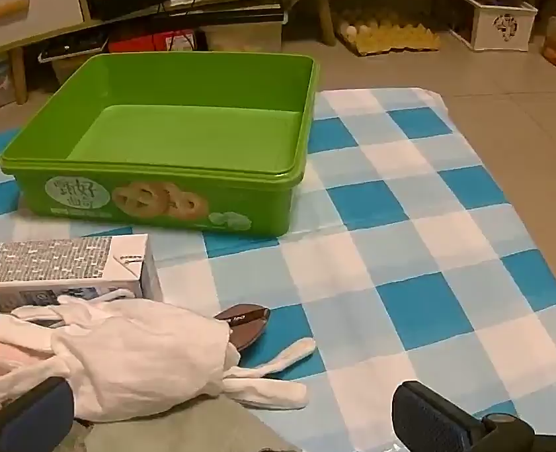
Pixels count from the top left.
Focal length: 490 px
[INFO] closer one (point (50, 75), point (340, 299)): point (340, 299)
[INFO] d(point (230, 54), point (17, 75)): 95.9 cm
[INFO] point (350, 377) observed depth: 29.7 cm
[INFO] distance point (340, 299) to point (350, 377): 6.2 cm
